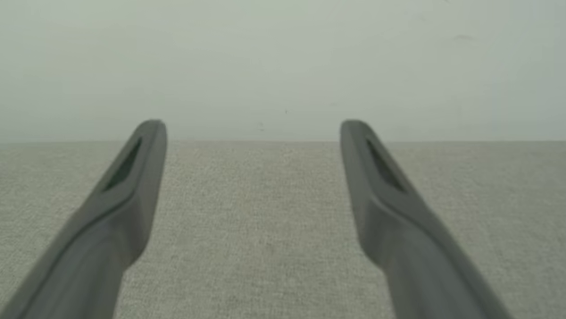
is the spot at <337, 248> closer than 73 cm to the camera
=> yes
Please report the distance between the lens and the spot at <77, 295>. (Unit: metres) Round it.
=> 0.07
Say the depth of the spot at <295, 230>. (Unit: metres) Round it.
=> 0.34
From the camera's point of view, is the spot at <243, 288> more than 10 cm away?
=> yes
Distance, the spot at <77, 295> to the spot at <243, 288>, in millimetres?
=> 232
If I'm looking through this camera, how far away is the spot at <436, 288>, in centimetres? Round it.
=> 7
